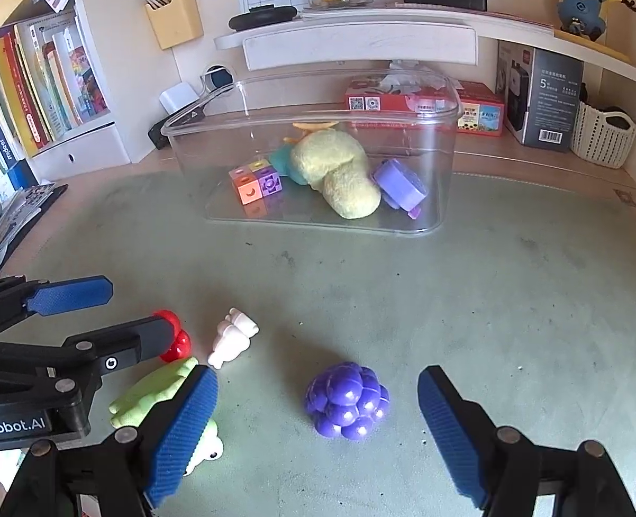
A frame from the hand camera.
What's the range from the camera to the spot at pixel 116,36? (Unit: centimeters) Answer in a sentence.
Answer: Looking through the camera, the spot at pixel 116,36 is about 34.3 centimeters away.
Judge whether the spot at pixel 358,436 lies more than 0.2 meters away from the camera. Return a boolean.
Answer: false
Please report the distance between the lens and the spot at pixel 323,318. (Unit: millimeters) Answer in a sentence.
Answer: Seen from the camera, the spot at pixel 323,318 lies at a depth of 196 millimeters.
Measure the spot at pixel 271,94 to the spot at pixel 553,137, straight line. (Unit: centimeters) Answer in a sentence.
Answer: In the real scene, the spot at pixel 271,94 and the spot at pixel 553,137 are separated by 35.9 centimeters, point to point.
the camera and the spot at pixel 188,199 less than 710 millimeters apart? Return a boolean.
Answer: true
